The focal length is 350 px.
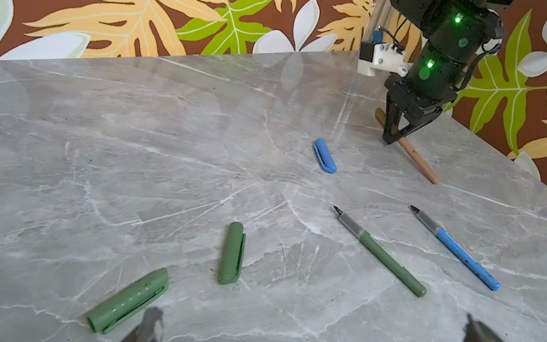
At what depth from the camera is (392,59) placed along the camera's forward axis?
0.473 meters

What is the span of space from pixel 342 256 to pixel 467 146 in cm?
38.7

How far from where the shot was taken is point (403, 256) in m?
0.369

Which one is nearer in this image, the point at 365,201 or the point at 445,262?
the point at 445,262

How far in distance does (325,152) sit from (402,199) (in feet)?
0.383

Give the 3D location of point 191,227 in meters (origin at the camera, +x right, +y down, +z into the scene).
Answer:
(-0.074, 0.048, 0.338)

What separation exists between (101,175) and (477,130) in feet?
2.239

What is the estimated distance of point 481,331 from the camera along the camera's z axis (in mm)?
86

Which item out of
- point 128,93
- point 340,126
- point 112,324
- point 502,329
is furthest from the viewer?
point 340,126

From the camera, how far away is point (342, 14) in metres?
0.738

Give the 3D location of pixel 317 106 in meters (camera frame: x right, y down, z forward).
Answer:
(0.075, -0.101, 0.568)

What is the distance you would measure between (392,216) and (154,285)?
0.886 ft

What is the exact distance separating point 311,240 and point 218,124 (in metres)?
0.198

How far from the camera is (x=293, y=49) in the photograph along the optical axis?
2.390 ft

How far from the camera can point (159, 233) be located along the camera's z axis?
0.326 m

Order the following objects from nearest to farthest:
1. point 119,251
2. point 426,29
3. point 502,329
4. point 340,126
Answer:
point 119,251, point 502,329, point 426,29, point 340,126

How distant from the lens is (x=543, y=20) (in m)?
0.546

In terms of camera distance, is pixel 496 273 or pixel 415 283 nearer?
pixel 415 283

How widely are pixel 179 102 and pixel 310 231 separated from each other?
0.248m

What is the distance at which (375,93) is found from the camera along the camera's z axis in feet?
2.176

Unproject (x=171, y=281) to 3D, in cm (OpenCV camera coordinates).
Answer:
(-8.0, 8.2, 29.7)

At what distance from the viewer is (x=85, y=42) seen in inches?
19.77

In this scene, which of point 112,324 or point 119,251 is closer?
point 112,324
